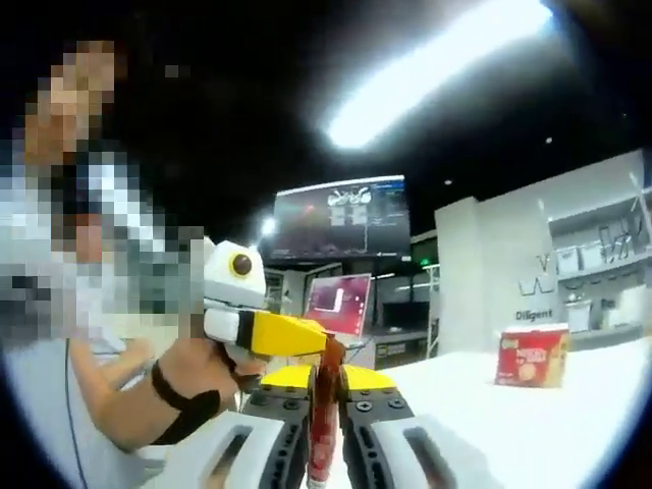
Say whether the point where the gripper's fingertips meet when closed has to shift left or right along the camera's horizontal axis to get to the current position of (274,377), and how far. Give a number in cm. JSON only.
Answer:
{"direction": "left", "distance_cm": 3.6}

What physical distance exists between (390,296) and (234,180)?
3620 millimetres

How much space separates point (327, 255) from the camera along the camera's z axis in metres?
0.837

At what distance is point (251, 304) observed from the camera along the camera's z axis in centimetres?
21.4

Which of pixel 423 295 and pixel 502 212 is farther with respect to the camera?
pixel 423 295

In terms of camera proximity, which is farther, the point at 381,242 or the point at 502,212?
the point at 502,212

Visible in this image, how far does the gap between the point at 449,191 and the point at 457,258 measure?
935mm

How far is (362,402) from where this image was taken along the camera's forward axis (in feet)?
0.226

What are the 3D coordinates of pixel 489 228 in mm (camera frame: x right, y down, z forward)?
(2206, -476, 2313)

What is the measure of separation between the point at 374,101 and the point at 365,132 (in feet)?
1.177

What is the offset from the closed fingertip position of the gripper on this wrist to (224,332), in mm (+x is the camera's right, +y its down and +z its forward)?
(-83, -7, 4)

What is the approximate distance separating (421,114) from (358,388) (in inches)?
88.32

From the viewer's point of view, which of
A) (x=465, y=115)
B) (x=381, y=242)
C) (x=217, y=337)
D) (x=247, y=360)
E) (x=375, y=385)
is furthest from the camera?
(x=465, y=115)

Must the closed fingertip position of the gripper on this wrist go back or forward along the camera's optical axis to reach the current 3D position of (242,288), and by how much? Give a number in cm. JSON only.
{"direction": "forward", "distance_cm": 8.0}

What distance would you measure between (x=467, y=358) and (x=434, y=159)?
213.2 cm

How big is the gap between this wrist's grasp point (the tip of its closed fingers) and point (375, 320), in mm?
4701

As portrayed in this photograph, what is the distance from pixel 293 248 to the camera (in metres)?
0.900

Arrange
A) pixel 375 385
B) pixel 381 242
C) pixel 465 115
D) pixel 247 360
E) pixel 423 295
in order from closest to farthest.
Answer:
pixel 375 385
pixel 247 360
pixel 381 242
pixel 465 115
pixel 423 295

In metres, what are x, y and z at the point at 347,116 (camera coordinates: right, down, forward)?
(0.168, -1.249, 1.515)

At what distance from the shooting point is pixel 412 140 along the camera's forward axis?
6.137 ft

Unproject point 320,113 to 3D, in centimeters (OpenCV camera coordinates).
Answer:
(-7.5, -144.7, 171.1)

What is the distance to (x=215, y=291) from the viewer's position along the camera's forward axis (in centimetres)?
18.6

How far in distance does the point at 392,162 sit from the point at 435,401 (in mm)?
2443

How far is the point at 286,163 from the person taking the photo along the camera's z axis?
243.7cm

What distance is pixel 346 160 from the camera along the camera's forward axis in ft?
7.606

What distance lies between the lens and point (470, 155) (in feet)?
6.042

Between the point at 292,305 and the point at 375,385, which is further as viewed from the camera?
the point at 292,305
